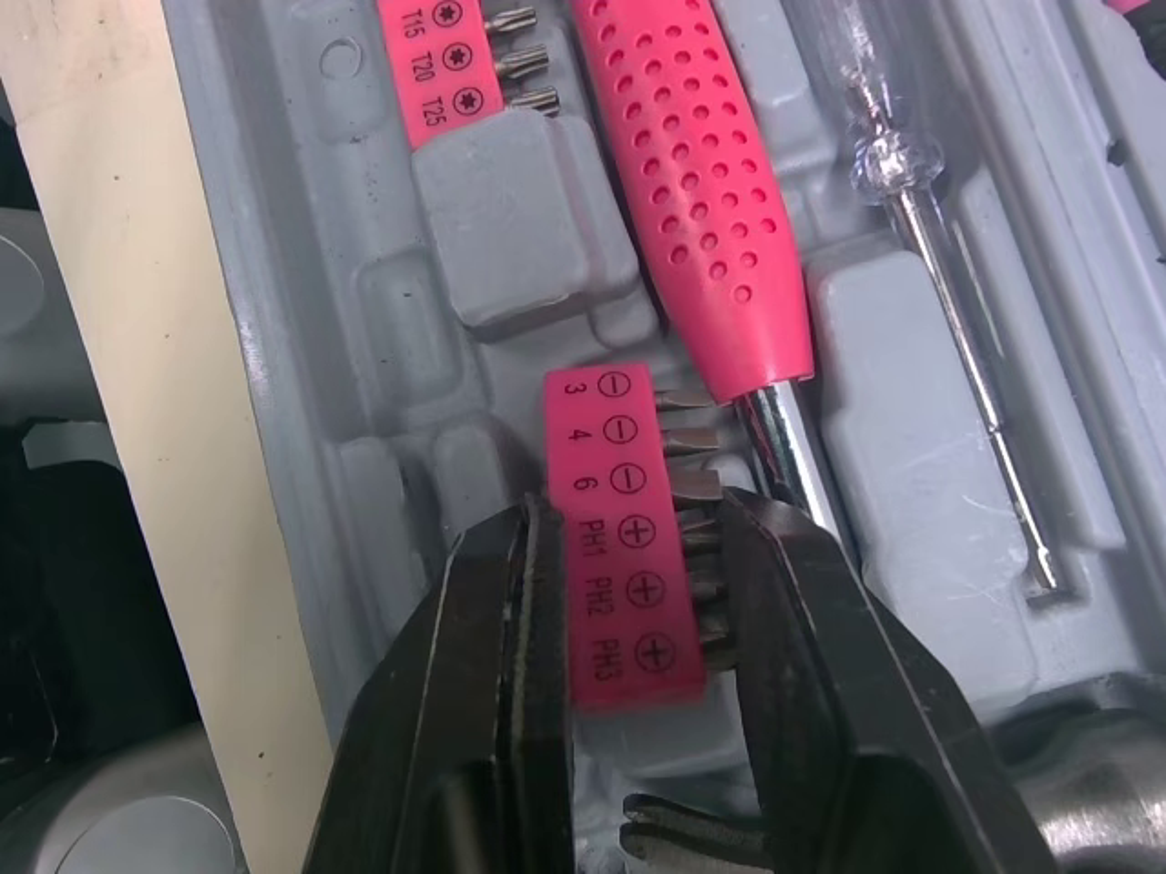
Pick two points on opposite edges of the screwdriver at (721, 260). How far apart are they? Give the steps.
Real size: about 2.1 cm
Opposite edges: (654, 282), (793, 238)
Size in the image = sqrt((793 - 654)^2 + (282 - 238)^2) = 146 px
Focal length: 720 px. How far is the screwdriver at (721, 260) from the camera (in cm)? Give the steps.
Depth = focal length * real size / size in the image = 720 * 2.1 / 146 = 10.4 cm
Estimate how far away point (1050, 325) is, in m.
0.10
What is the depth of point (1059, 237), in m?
0.10
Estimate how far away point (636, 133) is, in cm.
10.9
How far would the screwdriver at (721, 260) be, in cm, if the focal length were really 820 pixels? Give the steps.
Depth = focal length * real size / size in the image = 820 * 2.1 / 146 = 11.8 cm
